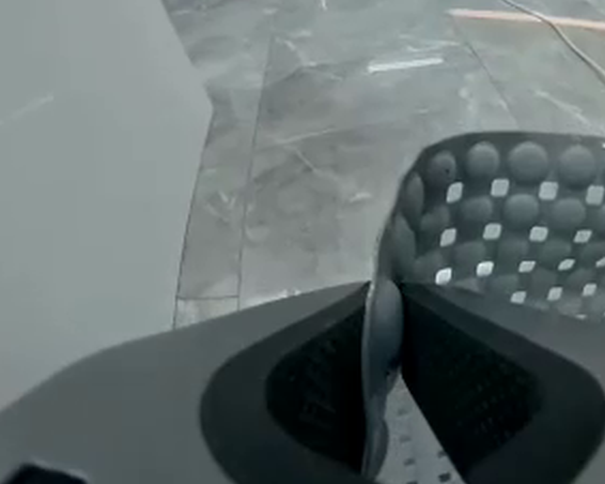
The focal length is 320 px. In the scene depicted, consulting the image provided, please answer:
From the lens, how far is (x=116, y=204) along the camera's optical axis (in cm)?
32.4

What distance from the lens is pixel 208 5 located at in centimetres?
75.0

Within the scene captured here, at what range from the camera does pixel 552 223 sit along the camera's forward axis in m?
0.140

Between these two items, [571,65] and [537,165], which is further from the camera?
[571,65]

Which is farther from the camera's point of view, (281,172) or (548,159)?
(281,172)

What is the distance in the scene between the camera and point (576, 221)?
135 millimetres

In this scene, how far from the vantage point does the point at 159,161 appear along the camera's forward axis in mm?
394

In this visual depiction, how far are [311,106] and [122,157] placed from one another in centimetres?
28.7

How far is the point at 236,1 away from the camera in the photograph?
0.730 meters

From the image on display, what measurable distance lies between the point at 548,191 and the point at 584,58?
0.554 meters

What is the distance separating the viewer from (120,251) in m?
0.327

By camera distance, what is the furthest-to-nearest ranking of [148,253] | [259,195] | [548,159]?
[259,195], [148,253], [548,159]

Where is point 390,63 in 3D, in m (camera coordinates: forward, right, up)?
(0.490, 0.145, 0.308)

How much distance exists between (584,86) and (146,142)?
671 millimetres

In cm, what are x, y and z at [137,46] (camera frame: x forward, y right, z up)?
(34.1, -21.4, 21.6)

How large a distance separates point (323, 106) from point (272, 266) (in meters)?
0.261

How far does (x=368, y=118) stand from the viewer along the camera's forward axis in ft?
1.475

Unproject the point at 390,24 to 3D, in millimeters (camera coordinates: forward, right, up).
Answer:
(540, 165, 437)

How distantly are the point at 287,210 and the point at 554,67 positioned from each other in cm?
52.1

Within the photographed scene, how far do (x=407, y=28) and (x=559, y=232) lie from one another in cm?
57.3

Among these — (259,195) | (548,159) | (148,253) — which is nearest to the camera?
(548,159)

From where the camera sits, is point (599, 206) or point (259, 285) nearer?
point (599, 206)

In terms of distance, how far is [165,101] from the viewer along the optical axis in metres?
0.408
